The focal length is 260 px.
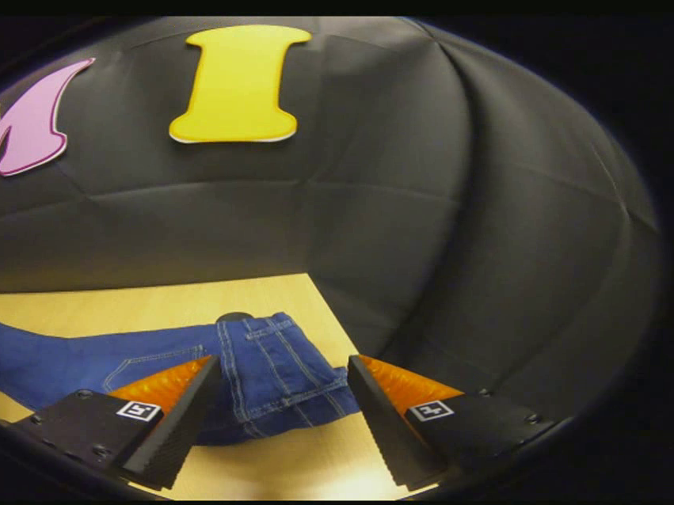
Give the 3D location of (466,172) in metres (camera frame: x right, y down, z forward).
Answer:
(0.251, -0.169, 0.408)

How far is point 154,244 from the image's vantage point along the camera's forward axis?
0.311 m

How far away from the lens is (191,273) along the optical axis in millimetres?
372

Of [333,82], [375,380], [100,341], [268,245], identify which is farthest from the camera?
[268,245]

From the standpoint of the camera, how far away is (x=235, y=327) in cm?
25.9

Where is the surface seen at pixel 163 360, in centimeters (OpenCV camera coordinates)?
(-17.6, 13.0, 19.4)

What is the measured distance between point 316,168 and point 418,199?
0.635ft

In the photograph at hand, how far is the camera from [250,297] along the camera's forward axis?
0.394m

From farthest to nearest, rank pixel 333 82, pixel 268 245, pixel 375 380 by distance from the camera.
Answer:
1. pixel 268 245
2. pixel 333 82
3. pixel 375 380

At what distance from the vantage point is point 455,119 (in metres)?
0.345

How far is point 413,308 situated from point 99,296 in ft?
2.156

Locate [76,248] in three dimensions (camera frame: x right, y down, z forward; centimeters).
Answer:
(-41.3, -1.5, 24.1)

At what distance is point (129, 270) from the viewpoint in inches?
12.33

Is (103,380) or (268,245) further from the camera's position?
(268,245)

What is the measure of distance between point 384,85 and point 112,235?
1.582 ft

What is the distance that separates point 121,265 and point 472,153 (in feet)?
2.161

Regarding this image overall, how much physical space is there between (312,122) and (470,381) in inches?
23.31

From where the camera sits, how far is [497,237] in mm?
379

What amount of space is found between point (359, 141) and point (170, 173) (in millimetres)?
271

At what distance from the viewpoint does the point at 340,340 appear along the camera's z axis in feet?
1.158

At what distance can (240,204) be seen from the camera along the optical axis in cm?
33.7

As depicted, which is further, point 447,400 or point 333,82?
point 333,82
